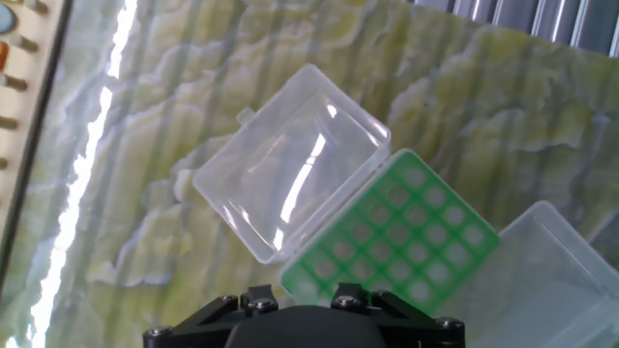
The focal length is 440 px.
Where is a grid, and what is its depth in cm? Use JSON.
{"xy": [407, 242], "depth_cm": 28.1}
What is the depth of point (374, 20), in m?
0.419
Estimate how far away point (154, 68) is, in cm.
41.8
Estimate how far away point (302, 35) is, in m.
0.419
